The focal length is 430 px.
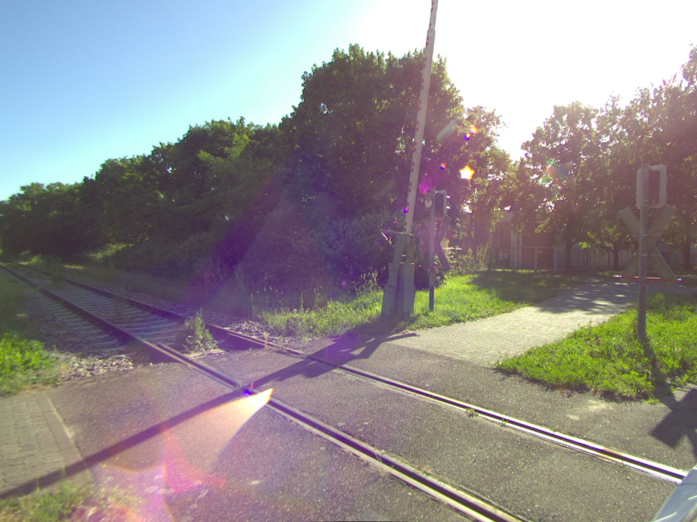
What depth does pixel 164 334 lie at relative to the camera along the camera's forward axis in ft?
29.5

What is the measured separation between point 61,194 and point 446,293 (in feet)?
257

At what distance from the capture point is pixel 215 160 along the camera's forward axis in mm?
28959

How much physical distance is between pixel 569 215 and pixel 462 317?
1040 inches

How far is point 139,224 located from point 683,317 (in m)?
44.4

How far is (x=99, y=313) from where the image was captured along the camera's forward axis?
1182 centimetres

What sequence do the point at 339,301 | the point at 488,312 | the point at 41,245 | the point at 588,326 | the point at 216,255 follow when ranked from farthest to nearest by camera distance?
the point at 41,245 → the point at 216,255 → the point at 339,301 → the point at 488,312 → the point at 588,326

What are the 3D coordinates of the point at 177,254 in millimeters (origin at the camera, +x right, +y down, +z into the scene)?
(-11439, -412, 29370)

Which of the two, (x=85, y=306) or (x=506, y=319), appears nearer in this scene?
(x=506, y=319)

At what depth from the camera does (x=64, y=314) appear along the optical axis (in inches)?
465

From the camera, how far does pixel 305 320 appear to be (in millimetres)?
8976

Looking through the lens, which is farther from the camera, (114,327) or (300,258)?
(300,258)

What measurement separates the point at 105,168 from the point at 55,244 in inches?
468

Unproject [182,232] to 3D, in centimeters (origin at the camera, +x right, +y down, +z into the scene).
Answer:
(-1254, -204, 3307)

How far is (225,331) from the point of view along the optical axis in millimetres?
9182

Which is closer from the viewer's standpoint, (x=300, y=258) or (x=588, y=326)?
(x=588, y=326)

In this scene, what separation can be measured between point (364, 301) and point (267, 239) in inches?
324

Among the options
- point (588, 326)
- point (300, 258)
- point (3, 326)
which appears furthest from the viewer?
point (300, 258)

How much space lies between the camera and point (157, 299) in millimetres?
14681

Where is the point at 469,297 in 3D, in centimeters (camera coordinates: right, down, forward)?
(363, 105, 1286)

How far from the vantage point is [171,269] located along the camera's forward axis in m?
29.0

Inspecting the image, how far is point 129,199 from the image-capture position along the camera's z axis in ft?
150

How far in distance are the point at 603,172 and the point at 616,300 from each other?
17908 mm
